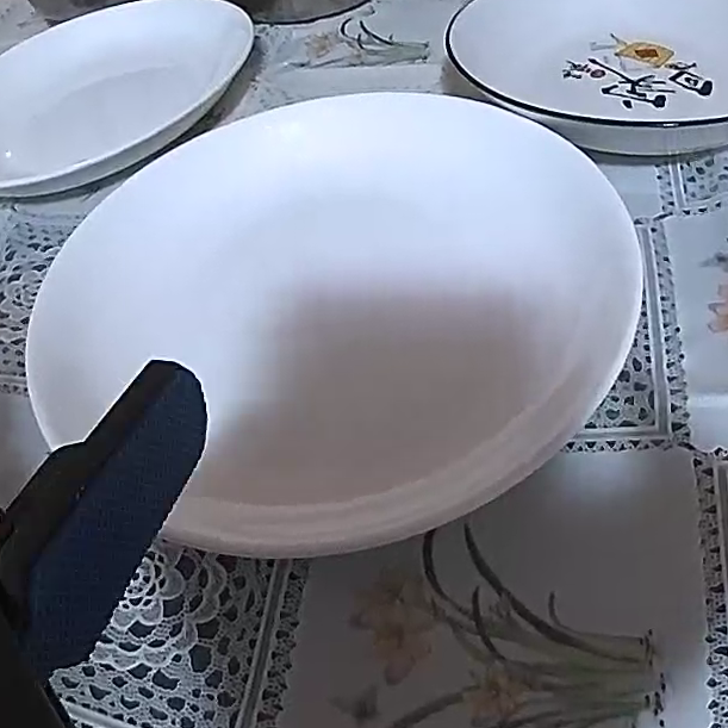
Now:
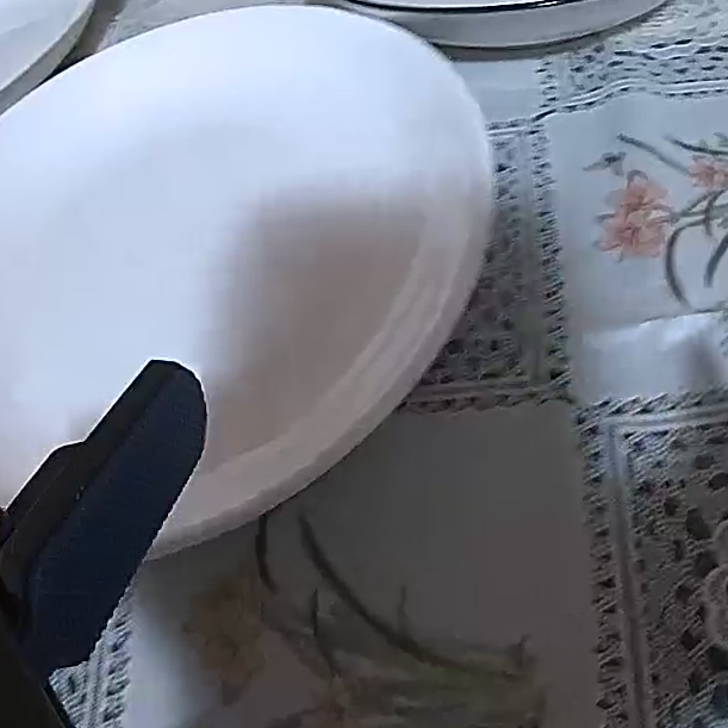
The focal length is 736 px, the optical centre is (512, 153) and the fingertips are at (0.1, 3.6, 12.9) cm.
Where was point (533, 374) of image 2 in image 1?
[660, 425]
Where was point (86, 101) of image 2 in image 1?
[249, 158]
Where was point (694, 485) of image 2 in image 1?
out of view
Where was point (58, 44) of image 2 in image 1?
[209, 99]
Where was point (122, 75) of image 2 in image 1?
[284, 139]
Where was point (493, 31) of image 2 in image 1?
[621, 141]
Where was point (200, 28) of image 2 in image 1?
[360, 106]
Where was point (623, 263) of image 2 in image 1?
out of view
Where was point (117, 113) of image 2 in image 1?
[278, 173]
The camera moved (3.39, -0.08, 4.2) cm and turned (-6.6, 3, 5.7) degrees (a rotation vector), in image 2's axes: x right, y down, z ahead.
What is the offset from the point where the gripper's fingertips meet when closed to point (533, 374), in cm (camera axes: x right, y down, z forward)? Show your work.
Match in image 1: (660, 425)
Lens distortion: too large to triangulate
Depth: about 16.8 cm
Right of the camera: about 0.5 cm
Down from the camera: about 5.2 cm
Offset = (right, down, depth) - fingertips = (0.5, 5.2, 16.8) - (0.1, 3.6, 12.9) = (0.4, 1.6, 3.9) cm
Is that point where the fingertips would close? no
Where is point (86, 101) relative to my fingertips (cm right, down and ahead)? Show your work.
Match in image 1: (249, 158)
Lens distortion: too large to triangulate
Depth: about 23.9 cm
Right of the camera: about -15.8 cm
Down from the camera: about -1.9 cm
Offset = (right, down, depth) - fingertips = (-15.8, -1.9, 23.9) - (0.1, 3.6, 12.9) = (-15.9, -5.5, 11.0) cm
Is that point where the fingertips would close? no
